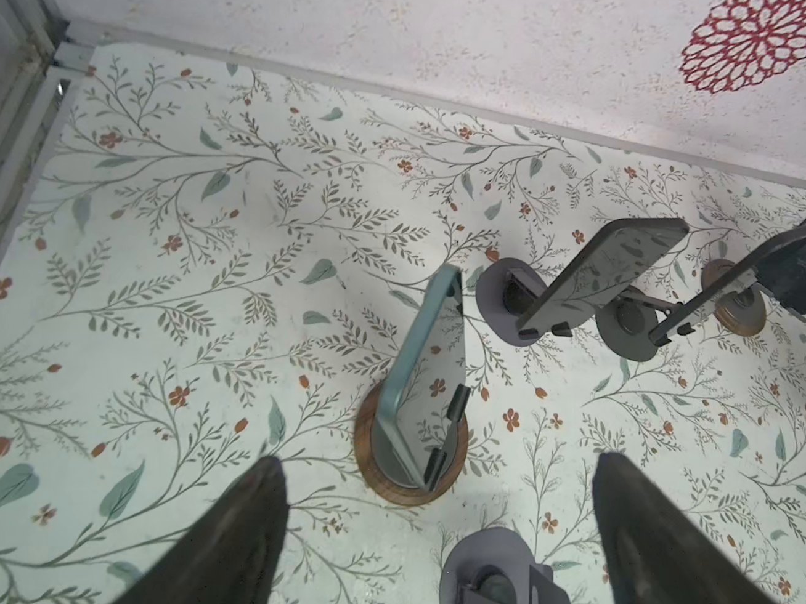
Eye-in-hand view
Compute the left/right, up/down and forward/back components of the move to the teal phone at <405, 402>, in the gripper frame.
The gripper should go 1.5 centimeters to the left, 3.7 centimeters down and 5.7 centimeters forward.
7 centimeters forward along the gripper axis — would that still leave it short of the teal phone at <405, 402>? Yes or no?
no
